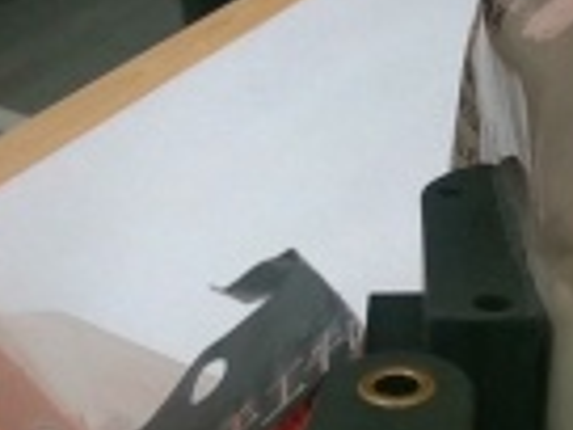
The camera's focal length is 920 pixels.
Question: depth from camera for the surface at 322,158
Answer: 0.460 m

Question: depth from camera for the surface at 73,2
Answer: 2.430 m

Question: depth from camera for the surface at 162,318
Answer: 0.378 m

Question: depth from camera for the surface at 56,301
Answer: 0.397 m

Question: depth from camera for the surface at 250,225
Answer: 0.421 m

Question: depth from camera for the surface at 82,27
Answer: 2.284 m

